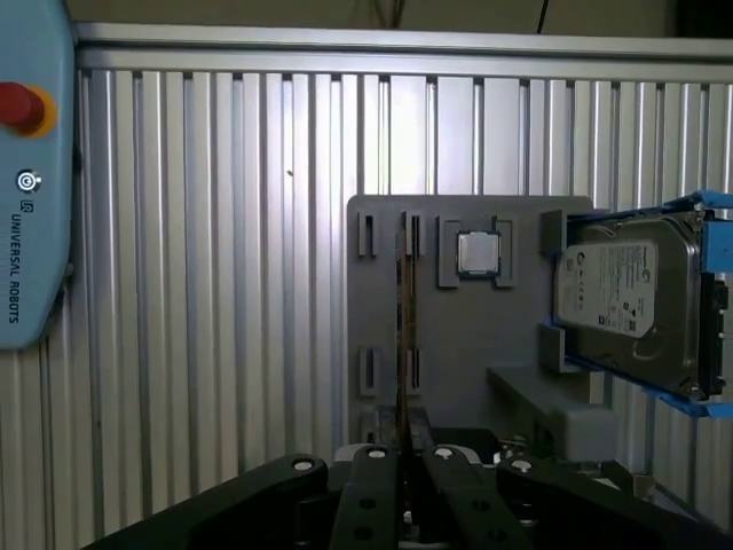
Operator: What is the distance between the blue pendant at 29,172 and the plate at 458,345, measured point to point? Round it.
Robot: about 35 cm
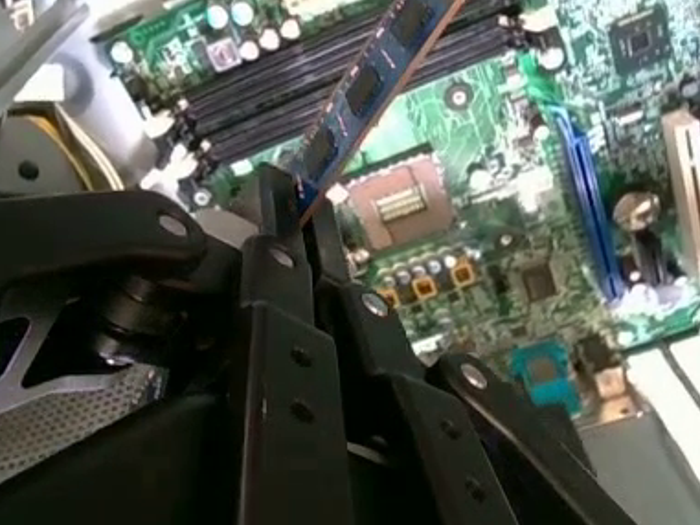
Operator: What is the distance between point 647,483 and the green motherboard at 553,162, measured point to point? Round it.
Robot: about 14 cm
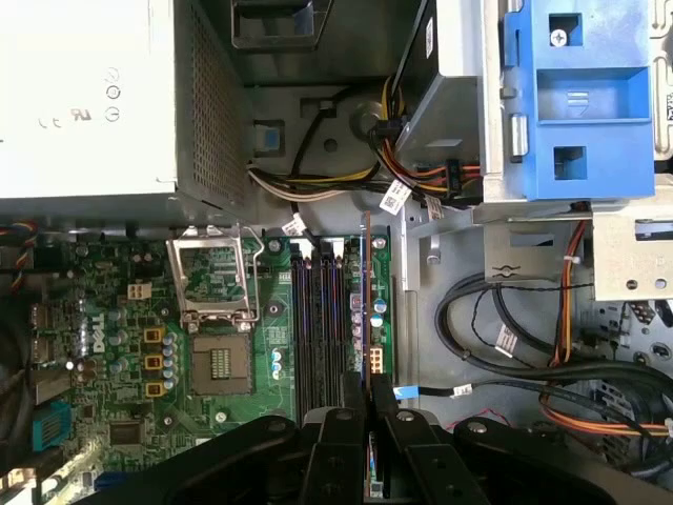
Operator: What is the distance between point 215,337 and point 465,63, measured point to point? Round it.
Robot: about 22 cm
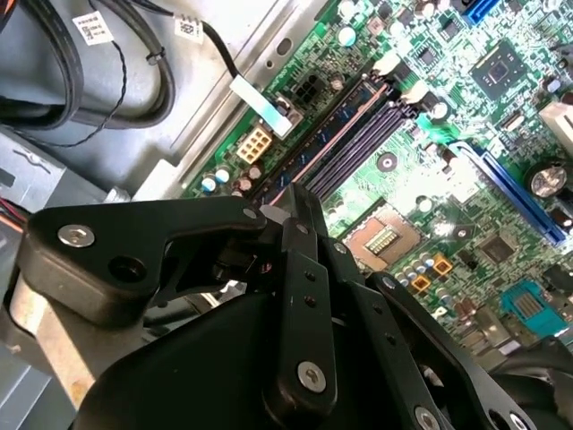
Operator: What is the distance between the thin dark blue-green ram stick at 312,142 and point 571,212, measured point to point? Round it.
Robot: about 17 cm
